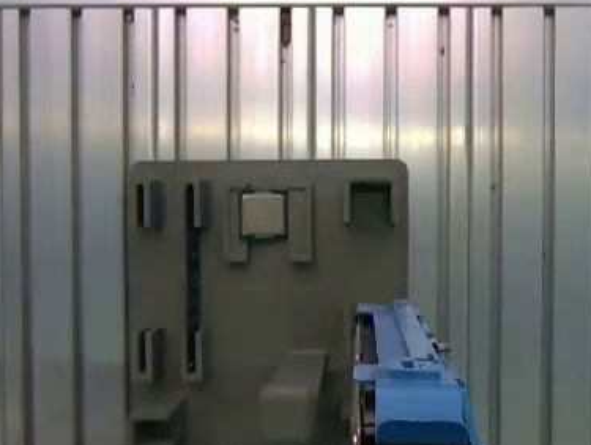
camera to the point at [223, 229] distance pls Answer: 473 millimetres
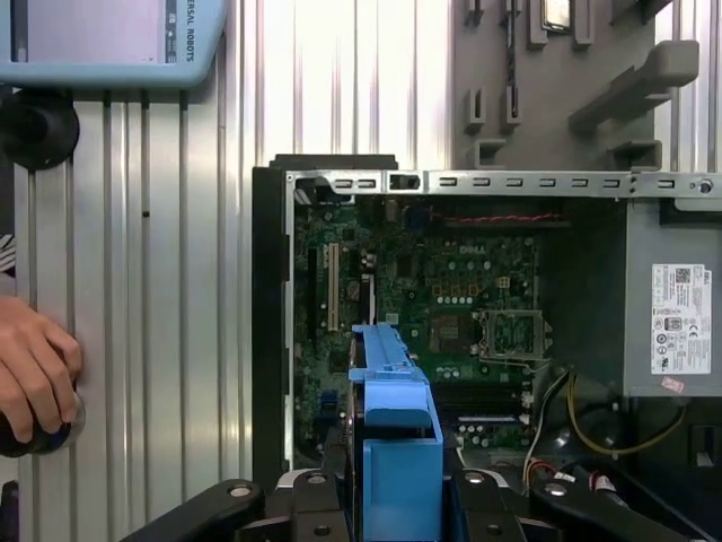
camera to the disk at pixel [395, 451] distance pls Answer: 119 millimetres
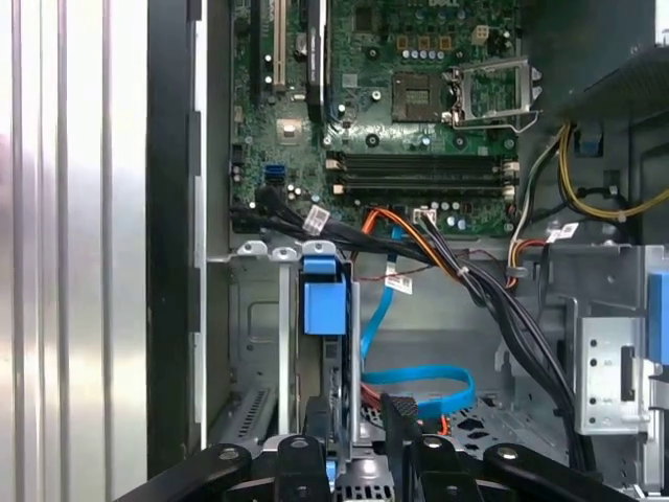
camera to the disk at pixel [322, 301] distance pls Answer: 214 millimetres
